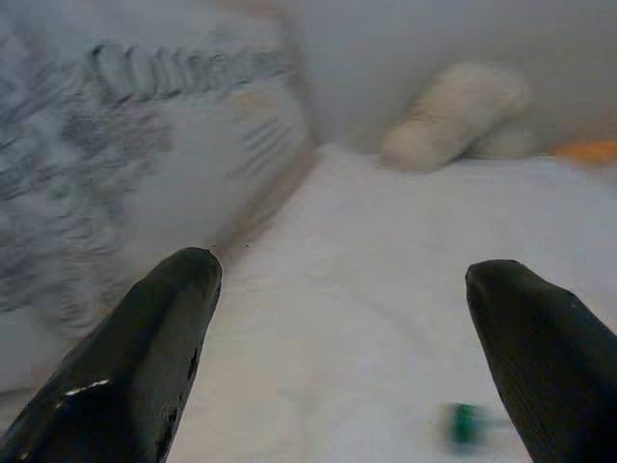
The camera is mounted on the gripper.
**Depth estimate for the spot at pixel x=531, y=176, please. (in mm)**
951

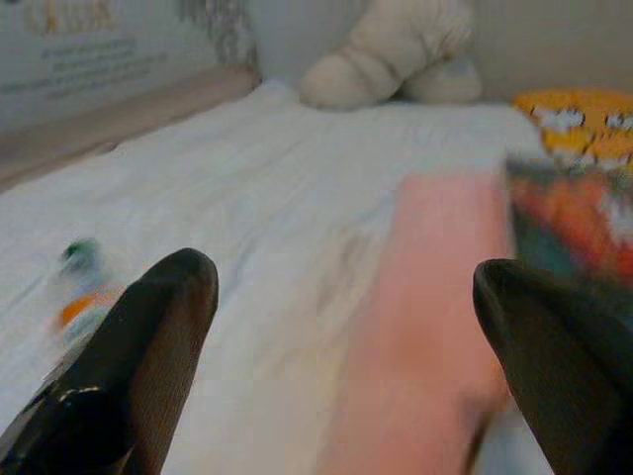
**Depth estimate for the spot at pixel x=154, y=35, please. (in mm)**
826

